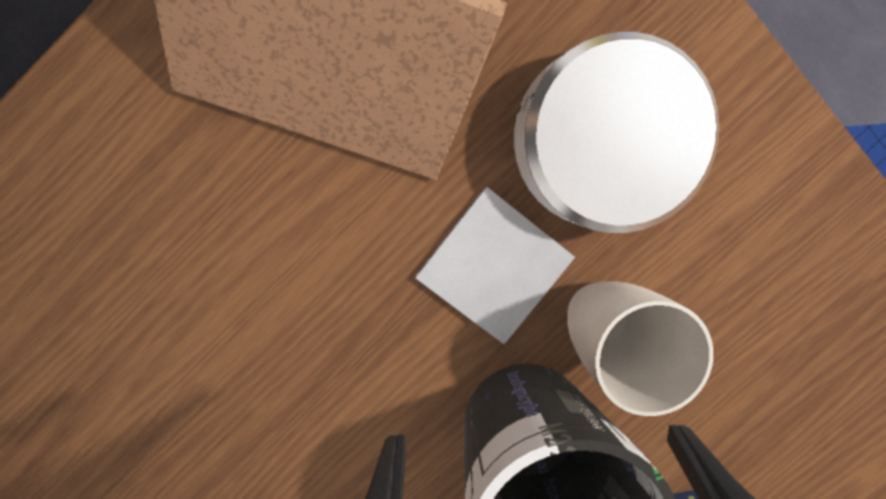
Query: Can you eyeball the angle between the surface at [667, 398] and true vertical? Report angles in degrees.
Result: 0 deg
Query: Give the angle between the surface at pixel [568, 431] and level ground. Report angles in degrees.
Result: 87 deg
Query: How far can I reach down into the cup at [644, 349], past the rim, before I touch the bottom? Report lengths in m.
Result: 0.07 metres
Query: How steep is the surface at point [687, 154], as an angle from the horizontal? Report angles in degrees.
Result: 0 deg
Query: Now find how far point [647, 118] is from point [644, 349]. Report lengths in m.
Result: 0.11 metres
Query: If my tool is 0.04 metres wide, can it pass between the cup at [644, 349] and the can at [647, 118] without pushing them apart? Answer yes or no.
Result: no
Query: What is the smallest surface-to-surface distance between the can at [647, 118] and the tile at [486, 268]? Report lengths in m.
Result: 0.01 metres
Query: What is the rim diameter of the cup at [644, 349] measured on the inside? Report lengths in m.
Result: 0.04 metres
